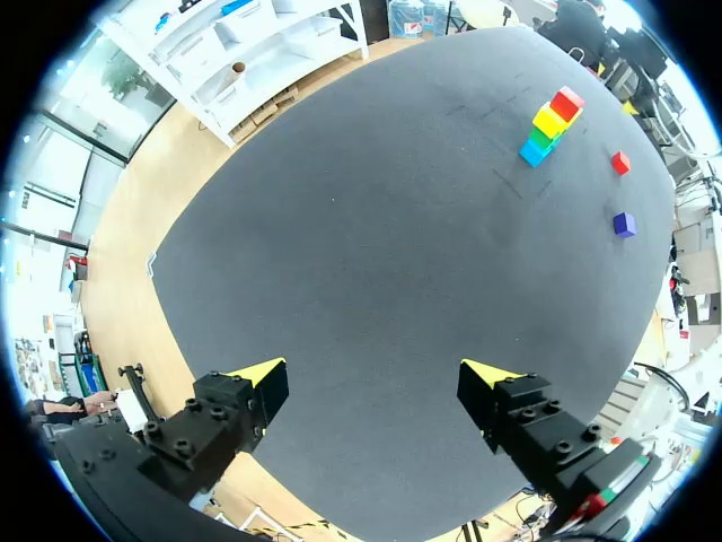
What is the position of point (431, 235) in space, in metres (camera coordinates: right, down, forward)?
(0.064, -0.044, 0.247)

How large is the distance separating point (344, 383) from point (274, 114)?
64.10 inches

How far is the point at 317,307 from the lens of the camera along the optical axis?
253 mm

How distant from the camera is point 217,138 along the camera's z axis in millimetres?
1230

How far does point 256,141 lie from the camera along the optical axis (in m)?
0.290

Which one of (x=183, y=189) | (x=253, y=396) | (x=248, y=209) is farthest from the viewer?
(x=183, y=189)

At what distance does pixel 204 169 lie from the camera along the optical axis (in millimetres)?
1200

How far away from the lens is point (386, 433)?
9.01 inches

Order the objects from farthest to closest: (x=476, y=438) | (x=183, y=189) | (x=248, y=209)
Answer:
(x=183, y=189), (x=248, y=209), (x=476, y=438)

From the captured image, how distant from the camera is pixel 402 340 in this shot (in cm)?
23.9

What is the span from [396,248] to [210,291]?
0.254 m

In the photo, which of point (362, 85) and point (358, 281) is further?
point (362, 85)

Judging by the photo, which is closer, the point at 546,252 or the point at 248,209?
the point at 546,252

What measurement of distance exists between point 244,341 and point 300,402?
0.336 feet

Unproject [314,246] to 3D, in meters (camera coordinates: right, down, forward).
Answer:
(-0.065, -0.033, 0.261)

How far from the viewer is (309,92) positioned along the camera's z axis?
1.145m

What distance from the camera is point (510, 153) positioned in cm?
24.7

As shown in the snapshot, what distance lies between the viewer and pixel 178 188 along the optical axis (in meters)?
1.215

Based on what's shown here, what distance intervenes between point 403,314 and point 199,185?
64.45 inches

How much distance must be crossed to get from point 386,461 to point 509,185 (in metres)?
0.369

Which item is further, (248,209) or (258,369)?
(248,209)

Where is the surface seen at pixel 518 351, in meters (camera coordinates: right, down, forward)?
(0.165, 0.085, 0.222)

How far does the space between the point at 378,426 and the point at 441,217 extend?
0.245 metres
